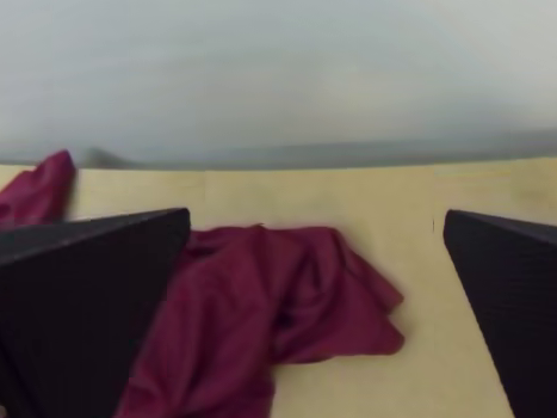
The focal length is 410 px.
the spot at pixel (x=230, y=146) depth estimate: 39.3 cm.
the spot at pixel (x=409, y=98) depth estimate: 33.5 cm.
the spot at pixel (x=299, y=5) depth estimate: 25.9 cm.
